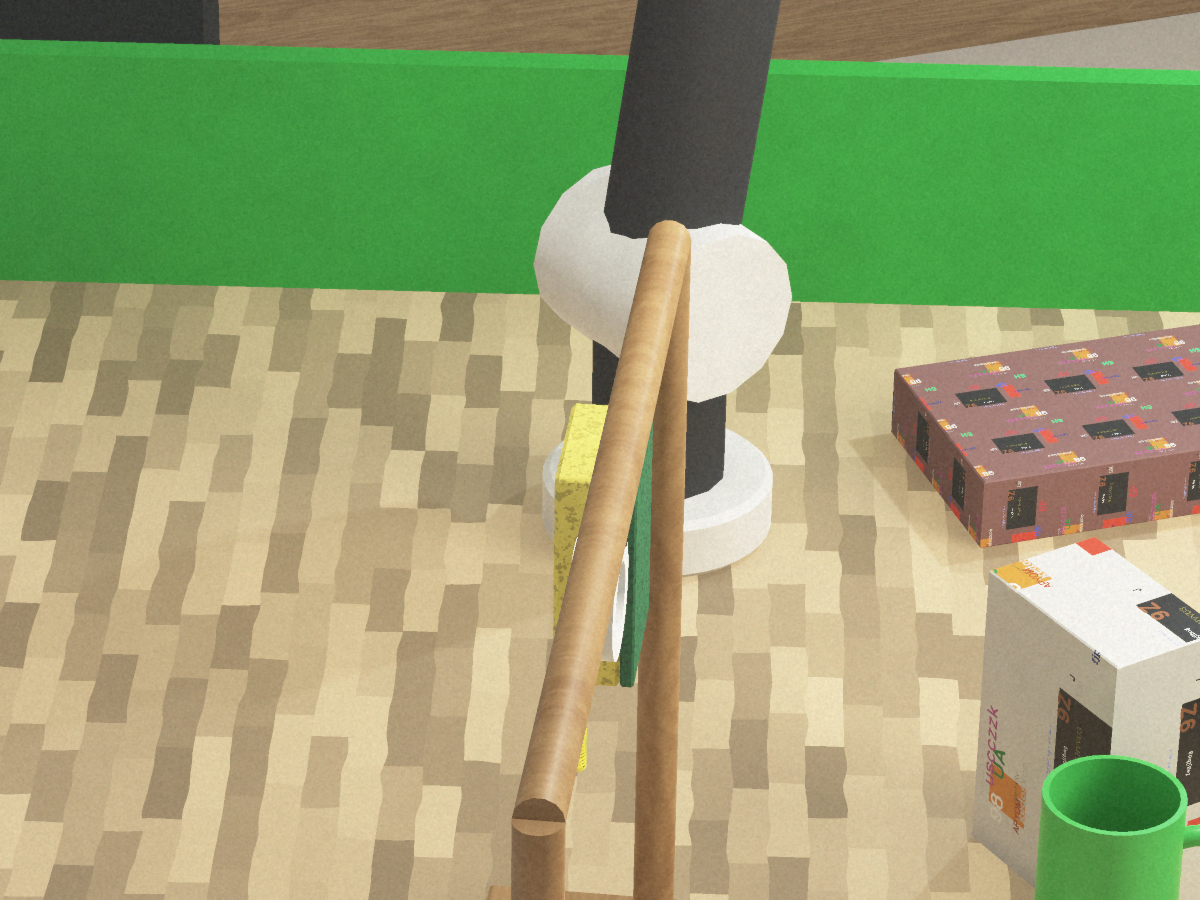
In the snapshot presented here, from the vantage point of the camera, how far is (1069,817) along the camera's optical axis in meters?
2.216

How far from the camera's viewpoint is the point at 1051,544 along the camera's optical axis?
2584 mm

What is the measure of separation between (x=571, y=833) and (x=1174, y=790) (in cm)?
31.6

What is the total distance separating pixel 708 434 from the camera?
8.337 feet

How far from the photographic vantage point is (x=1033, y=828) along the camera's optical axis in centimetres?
228.6

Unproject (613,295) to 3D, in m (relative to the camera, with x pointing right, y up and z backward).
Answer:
(0.007, 0.081, -2.481)

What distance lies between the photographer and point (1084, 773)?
86.92 inches

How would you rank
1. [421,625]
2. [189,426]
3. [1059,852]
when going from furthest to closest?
[189,426], [421,625], [1059,852]

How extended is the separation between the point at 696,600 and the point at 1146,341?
1.120 ft

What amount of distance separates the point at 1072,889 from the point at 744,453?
486mm

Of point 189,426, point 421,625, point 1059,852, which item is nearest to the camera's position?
point 1059,852

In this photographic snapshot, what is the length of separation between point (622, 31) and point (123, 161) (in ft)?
7.503

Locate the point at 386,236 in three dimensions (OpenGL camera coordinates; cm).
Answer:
(-12.6, 12.6, -281.2)

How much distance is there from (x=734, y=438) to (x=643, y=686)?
0.442 metres

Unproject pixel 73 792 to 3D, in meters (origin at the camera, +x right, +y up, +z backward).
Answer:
(-0.261, -0.170, -2.361)

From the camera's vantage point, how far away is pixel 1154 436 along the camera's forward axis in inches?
102.55

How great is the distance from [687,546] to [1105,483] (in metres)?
0.235

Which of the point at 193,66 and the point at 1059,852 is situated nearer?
the point at 1059,852

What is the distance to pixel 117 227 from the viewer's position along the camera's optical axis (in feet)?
9.235

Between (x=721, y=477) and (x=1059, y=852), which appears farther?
(x=721, y=477)

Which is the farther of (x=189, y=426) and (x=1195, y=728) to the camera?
(x=189, y=426)

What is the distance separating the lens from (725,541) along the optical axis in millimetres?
2544

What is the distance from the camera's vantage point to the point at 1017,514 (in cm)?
257.6
